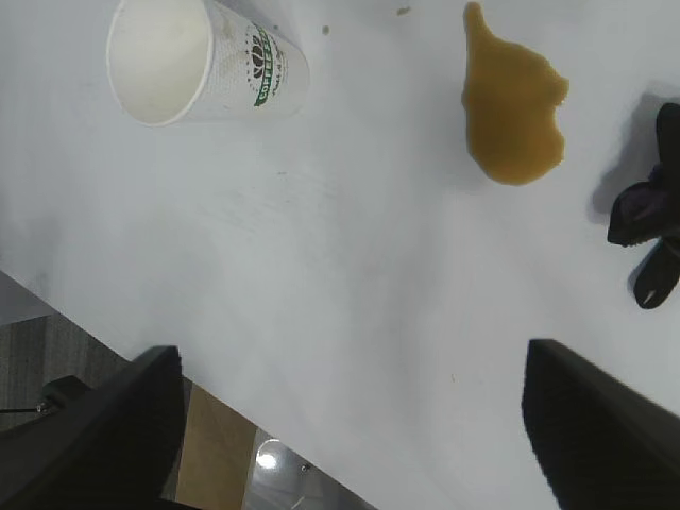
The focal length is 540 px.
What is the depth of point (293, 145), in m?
0.404
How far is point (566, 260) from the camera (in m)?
0.318
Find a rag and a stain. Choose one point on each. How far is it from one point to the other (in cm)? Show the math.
Rag: pixel (650, 227), depth ≈ 25.5 cm
Stain: pixel (512, 112), depth ≈ 32.1 cm
Offset in the image plane ≈ 8.2 cm
Depth offset = 32.1 - 25.5 = 6.6 cm
Distance = √(offset in the image plane² + depth offset²) = √(8.2² + 6.6²) = 10.5 cm
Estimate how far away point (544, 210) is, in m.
0.322
